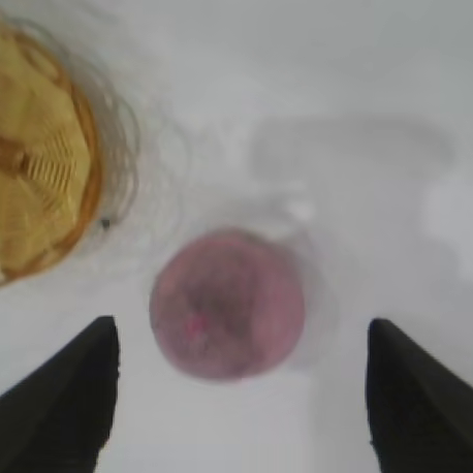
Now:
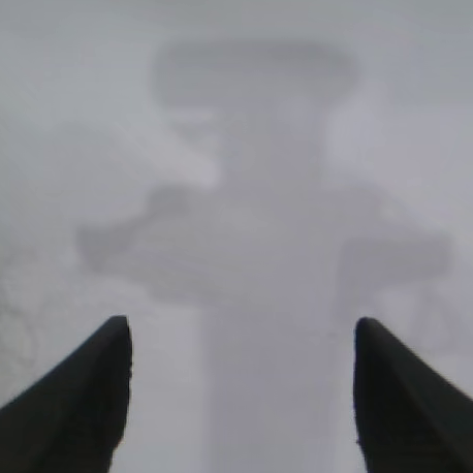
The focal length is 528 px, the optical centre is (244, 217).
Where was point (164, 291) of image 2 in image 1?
[328, 138]
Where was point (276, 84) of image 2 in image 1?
out of view
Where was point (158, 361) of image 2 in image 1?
[302, 212]
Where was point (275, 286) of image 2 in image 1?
[451, 157]
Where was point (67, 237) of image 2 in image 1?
[246, 61]
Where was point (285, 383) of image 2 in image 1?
[435, 269]
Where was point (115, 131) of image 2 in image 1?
out of view
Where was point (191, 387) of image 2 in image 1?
[330, 248]
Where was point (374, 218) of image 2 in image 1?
out of view
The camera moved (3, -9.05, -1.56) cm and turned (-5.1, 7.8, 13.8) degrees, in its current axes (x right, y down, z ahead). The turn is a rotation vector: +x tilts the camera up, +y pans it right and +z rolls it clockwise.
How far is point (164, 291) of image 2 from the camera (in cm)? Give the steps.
Same point in image 1: (328, 138)
Lens distortion: small
Corrected for the turn = (328, 138) rotated by (5.1, -7.8, -13.8) degrees = (230, 81)
Shift in y = 81 - 291 = -210 px
Pixels from centre = 81 - 217 = -136 px
Depth = (focal length × move down - pixels from centre × move ahead) / shift = (528 × (-9.05) - (-136) × (-1.56)) / (-210) = (-4778.4 - 212.16) / (-210) = -4990.56 / (-210) = 23.8 cm
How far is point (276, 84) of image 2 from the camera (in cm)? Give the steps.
Same point in image 1: out of view, so can't triangulate
Depth by eye ≈ 22.6 cm
